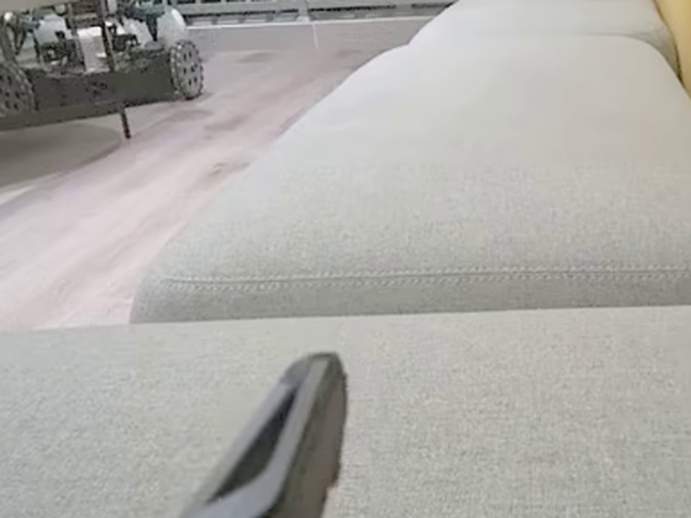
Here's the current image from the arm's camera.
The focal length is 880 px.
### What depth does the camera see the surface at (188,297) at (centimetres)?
Approximately 75.5 cm.

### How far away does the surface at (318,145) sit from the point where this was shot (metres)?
Estimated at 0.982 m.

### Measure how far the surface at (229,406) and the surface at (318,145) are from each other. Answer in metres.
Around 0.570 m.

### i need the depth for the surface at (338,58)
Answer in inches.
Around 156.7 in.

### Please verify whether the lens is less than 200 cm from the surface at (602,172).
yes

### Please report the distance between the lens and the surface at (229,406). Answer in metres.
0.447 m, roughly.

